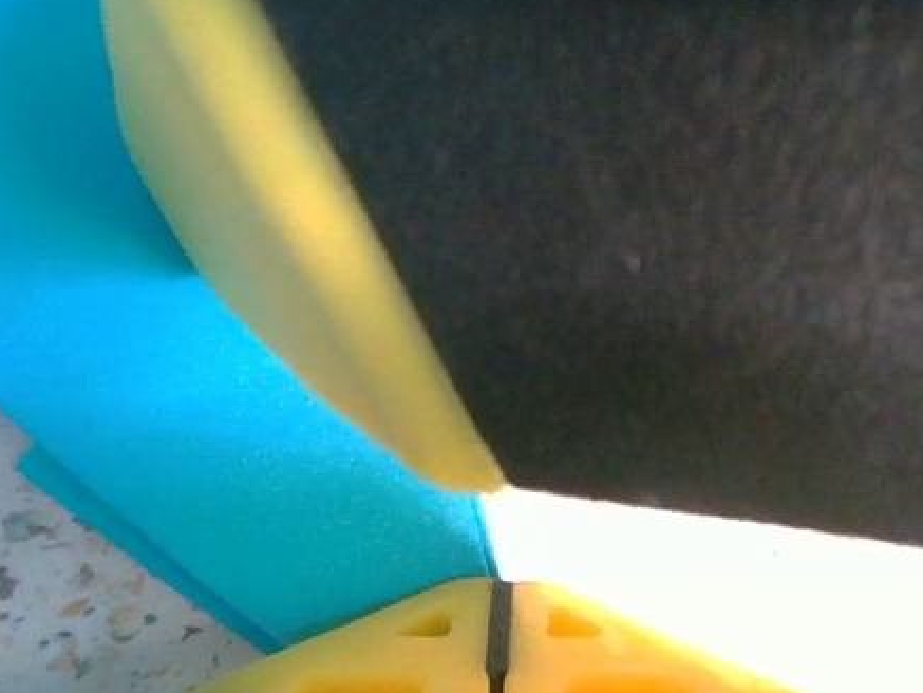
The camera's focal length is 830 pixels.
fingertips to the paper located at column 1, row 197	4cm left; 5cm up; 1cm back
